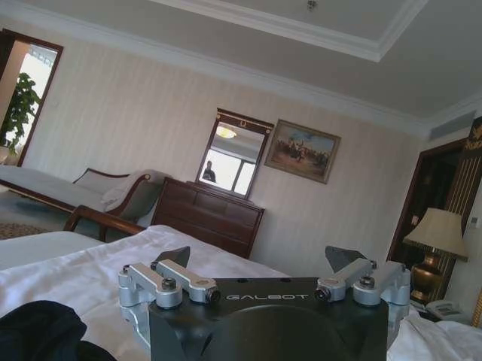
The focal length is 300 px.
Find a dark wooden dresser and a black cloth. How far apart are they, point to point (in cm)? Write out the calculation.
Dark wooden dresser: at (223, 221), depth ~ 320.1 cm
Black cloth: at (42, 330), depth ~ 39.3 cm
Difference in the image plane ~ 22.0 cm
Depth difference = 320.1 - 39.3 = 280.8 cm
Distance = sqrt(difference in the image plane**2 + depth difference**2) = sqrt(22.0**2 + 280.8**2) = 281.7 cm
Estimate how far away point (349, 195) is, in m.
3.56
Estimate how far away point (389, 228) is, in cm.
348.7
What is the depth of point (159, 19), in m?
3.18
